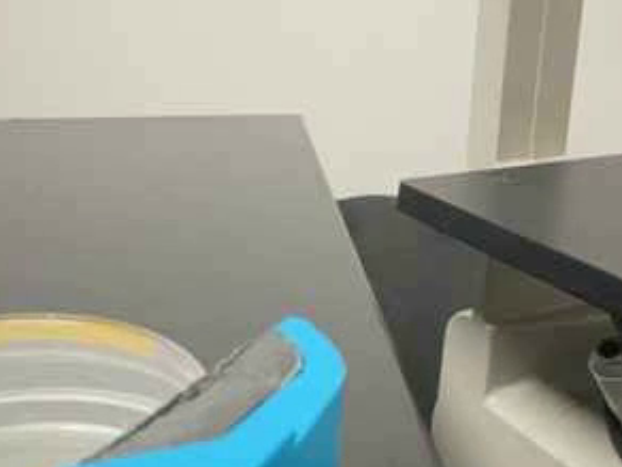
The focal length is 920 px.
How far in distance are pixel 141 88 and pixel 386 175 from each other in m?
0.301

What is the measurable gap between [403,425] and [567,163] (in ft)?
0.657

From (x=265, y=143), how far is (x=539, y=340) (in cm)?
21.9

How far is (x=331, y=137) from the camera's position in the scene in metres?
1.072

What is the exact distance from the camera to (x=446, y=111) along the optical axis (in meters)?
1.072

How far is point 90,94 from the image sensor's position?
3.367 ft

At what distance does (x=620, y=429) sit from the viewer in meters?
0.329

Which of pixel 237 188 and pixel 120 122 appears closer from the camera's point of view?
pixel 237 188

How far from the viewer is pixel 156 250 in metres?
0.355

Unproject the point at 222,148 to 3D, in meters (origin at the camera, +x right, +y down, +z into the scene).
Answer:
(-0.051, -0.049, 0.535)

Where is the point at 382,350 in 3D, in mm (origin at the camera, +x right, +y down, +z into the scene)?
(21, 34, 267)

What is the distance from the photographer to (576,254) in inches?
10.90

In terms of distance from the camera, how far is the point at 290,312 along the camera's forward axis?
0.965 ft

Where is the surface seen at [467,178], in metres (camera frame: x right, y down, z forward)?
(0.061, -0.022, 0.365)

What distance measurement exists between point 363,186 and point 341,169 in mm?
34

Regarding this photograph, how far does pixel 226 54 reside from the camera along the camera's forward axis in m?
1.025

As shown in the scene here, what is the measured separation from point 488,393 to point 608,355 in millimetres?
87

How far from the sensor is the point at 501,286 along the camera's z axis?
0.381m

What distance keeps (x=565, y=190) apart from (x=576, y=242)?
0.206ft
